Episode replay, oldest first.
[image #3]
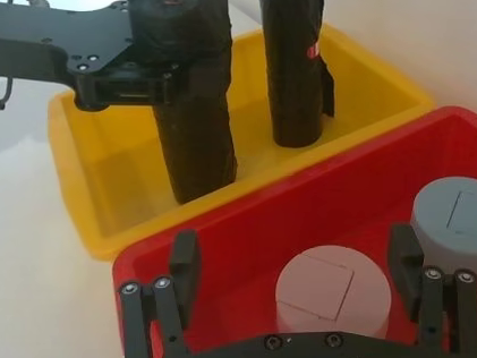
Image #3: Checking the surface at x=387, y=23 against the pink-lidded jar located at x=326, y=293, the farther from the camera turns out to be the surface at x=387, y=23.
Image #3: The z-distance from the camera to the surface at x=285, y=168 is 26.4 cm.
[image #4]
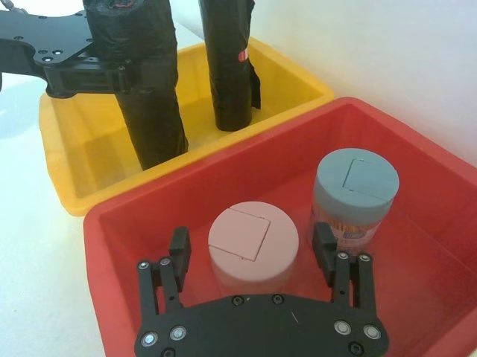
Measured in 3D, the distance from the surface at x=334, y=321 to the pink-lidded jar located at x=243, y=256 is 5.8 cm.
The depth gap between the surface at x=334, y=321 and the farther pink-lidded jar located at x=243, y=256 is 4.8 cm.
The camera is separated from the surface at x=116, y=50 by 18.7 cm.
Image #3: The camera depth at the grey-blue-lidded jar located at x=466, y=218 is 20.2 cm.
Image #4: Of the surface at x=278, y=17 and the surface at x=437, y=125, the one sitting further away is the surface at x=278, y=17.
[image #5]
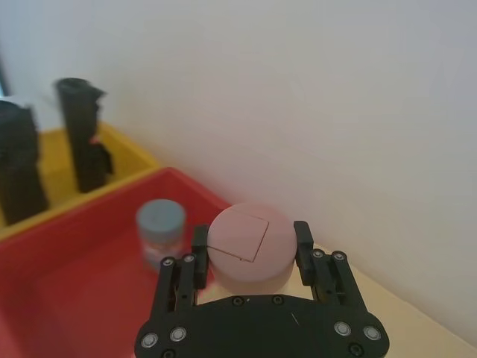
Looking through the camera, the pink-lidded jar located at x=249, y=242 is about 16.3 cm away.
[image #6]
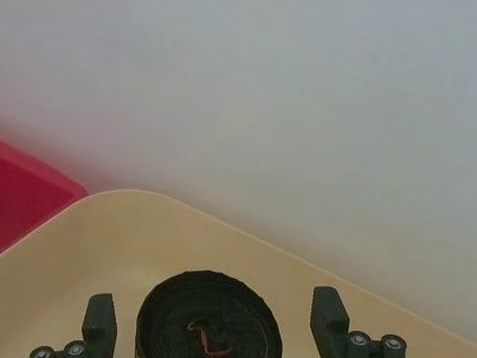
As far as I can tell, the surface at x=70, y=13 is 30.2 cm from the camera.
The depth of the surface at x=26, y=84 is 34.9 cm.
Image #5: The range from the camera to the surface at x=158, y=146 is 46.5 cm.
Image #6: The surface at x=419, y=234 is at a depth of 26.8 cm.
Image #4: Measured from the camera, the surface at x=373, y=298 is 12.6 cm away.
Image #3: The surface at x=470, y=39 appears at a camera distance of 29.1 cm.
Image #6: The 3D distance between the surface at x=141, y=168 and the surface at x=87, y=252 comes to 7.2 cm.
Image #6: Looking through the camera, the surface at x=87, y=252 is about 31.7 cm away.
